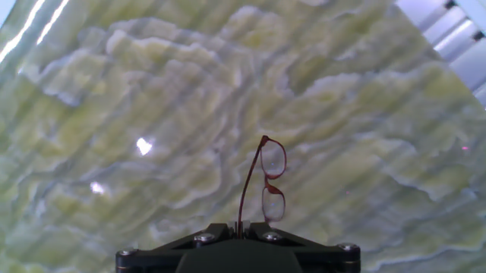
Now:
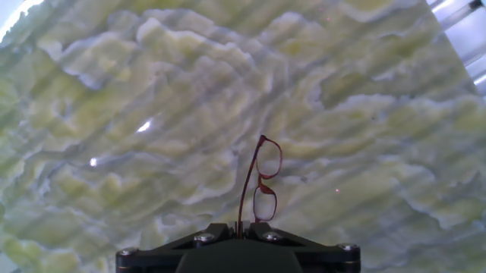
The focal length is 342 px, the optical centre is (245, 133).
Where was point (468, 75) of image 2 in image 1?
[427, 42]
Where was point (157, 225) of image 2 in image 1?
[152, 233]
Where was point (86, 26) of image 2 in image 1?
[58, 47]
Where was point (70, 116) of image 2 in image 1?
[55, 135]
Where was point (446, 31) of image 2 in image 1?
[397, 2]
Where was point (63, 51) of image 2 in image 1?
[40, 73]
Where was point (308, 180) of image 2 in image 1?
[292, 169]
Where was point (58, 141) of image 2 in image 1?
[47, 161]
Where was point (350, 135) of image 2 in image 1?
[324, 117]
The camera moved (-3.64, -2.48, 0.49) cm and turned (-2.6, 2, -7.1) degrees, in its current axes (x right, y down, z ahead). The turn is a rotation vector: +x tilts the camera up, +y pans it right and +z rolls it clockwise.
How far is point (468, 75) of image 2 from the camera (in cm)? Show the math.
In image 1: (427, 42)
Lens distortion: small
Without the rotation = (427, 42) rotated by (2.6, -2, 7.1) degrees = (425, 49)
Disparity in x = 425 − 468 = -43 px
Pixels from centre = 425 − 245 = 180 px
Depth = (focal length × move right − pixels from centre × move ahead) / disparity = (342 × (-3.64) − 180 × 0.49) / (-43) = (-1244.88 − 88.2) / (-43) = -1333.08 / (-43) = 31.0 cm
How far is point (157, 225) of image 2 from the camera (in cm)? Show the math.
In image 1: (152, 233)
Lens distortion: small
Without the rotation = (152, 233) rotated by (2.6, -2, 7.1) degrees = (129, 204)
Disparity in x = 129 − 157 = -28 px
Pixels from centre = 129 − 245 = -116 px
Depth = (focal length × move right − pixels from centre × move ahead) / disparity = (342 × (-3.64) − (-116) × 0.49) / (-28) = (-1244.88 − (-56.84)) / (-28) = -1188.04 / (-28) = 42.4 cm
